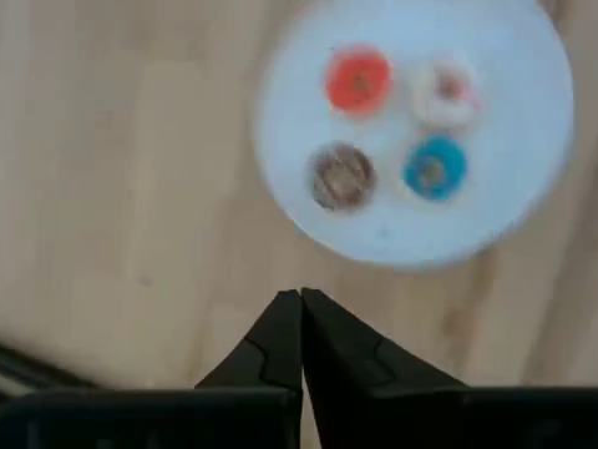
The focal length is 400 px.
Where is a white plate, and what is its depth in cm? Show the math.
Pixel: (491, 187)
Endpoints: (254, 134), (572, 134)
Span in the image = 572 - 254 = 318 px
Physical span: about 20.1 cm
Depth = focal length * physical span / span in the image = 400 * 20.1 / 318 = 25.3 cm
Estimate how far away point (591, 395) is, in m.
0.035
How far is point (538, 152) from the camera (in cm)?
24.4
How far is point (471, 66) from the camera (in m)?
0.255
